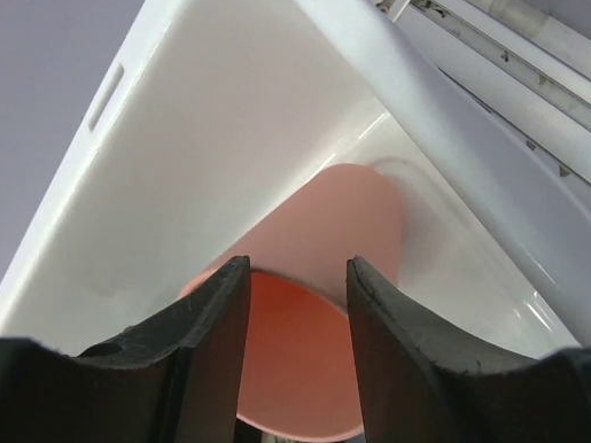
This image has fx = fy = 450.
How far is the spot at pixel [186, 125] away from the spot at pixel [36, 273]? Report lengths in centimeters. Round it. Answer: 13 cm
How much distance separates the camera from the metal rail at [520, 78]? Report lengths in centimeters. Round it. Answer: 26 cm
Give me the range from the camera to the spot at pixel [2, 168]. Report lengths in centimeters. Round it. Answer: 26 cm
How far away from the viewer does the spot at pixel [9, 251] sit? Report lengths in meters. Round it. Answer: 0.32 m
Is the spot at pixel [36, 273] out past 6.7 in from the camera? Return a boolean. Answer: true
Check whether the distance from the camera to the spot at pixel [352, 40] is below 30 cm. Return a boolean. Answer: true
